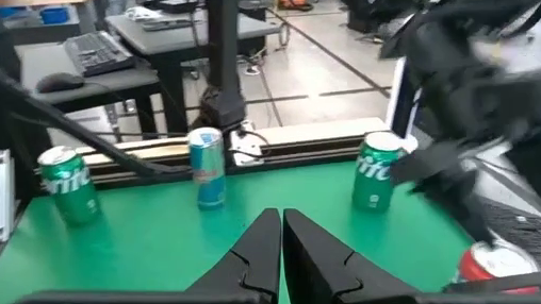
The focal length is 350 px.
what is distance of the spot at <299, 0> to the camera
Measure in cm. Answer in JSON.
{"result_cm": 545.9}
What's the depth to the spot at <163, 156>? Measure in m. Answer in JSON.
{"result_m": 0.702}
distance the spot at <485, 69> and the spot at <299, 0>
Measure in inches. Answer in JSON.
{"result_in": 221.9}
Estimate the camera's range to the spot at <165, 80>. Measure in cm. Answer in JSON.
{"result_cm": 107.4}
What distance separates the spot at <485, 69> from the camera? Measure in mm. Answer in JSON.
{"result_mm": 310}
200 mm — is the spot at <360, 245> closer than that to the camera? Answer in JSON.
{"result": false}
